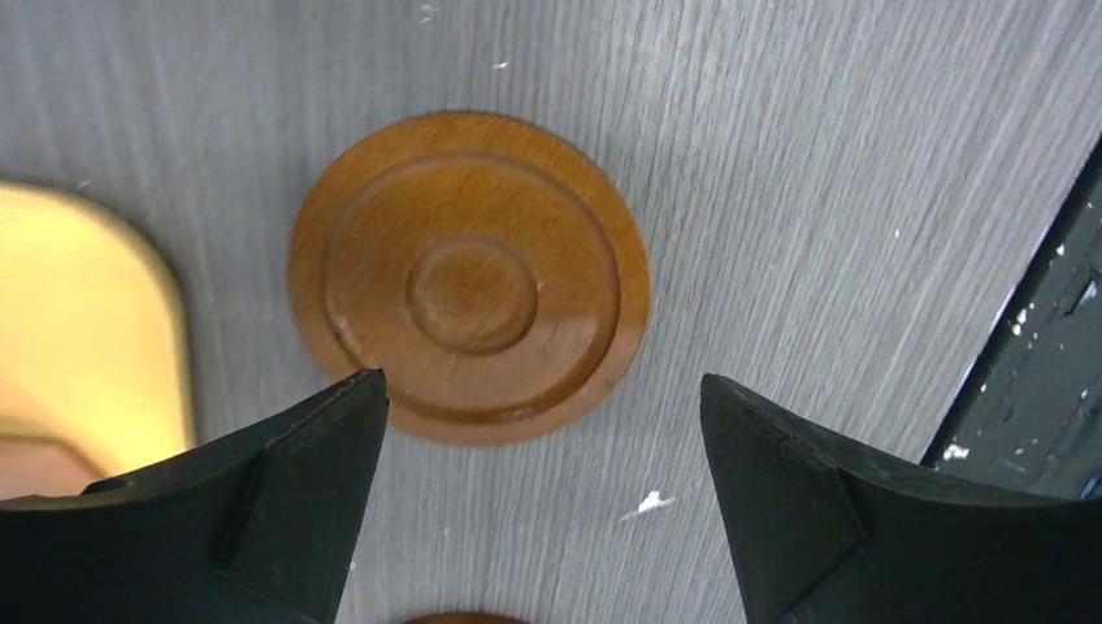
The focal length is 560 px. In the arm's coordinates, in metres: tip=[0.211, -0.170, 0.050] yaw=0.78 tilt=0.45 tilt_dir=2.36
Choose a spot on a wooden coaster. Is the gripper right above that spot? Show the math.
Wooden coaster: pixel (468, 280)
Where the gripper would land: (543, 331)
Error right in the picture ≈ -0.022 m
Error up in the picture ≈ 0.018 m
Picture right, in the arm's axes = (cos(yaw), sin(yaw)) = (cos(0.78), sin(0.78)) = (0.711, 0.703)
Picture up, in the arm's axes = (-sin(yaw), cos(yaw)) = (-0.703, 0.711)
Move = error right · picture right + error up · picture up = -0.022 · (0.711, 0.703) + 0.018 · (-0.703, 0.711) = (-0.028, -0.003) m
Goal = tip + move = (0.211, -0.170) + (-0.028, -0.003) = (0.183, -0.173) m
Length of the move = √((-0.028)² + (-0.003)²) = 0.028 m
Lined up (within 0.02 m)? 0.028 ≥ 0.02, so no
